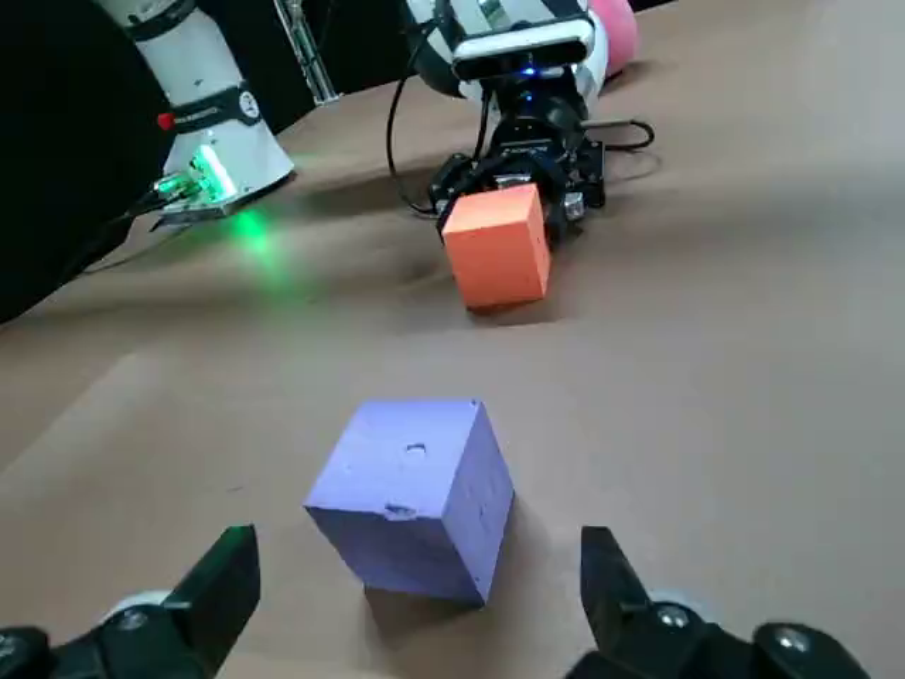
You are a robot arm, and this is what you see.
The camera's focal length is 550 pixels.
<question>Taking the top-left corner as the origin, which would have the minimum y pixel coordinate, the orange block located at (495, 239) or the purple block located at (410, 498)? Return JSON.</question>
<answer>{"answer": "the orange block"}</answer>
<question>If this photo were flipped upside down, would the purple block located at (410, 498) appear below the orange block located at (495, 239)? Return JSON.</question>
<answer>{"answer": "no"}</answer>
